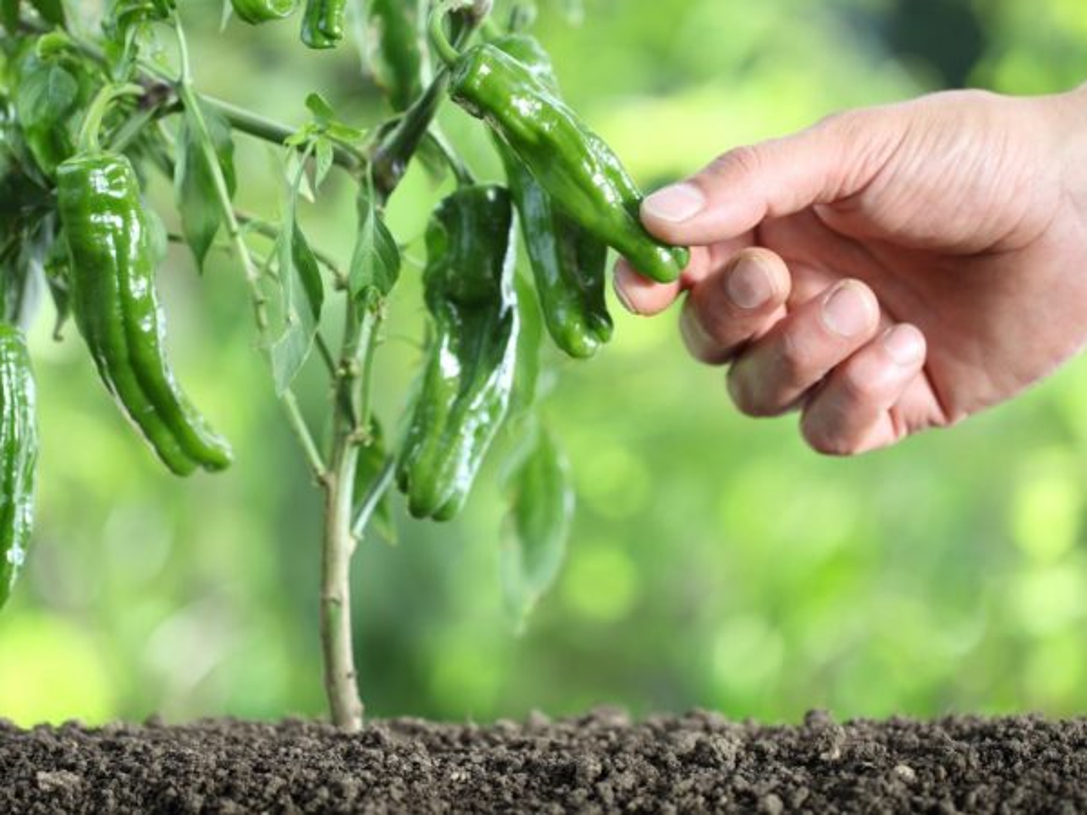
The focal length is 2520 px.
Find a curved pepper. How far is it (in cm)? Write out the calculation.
Location: (462, 350)
Edges: (437, 517), (484, 187)
Span in the image = sqrt((484 - 437)^2 + (517 - 187)^2) = 333 px
Real span: about 8.9 cm
Depth = focal length * real span / span in the image = 2520 * 8.9 / 333 = 67.4 cm
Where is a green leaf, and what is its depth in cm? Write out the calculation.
Location: (296, 290)
Edges: (281, 395), (307, 153)
Span in the image = sqrt((307 - 281)^2 + (395 - 153)^2) = 243 px
Real span: about 6.0 cm
Depth = focal length * real span / span in the image = 2520 * 6.0 / 243 = 62.2 cm
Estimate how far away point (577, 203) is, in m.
0.634
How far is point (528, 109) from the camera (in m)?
0.629
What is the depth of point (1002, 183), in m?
0.726
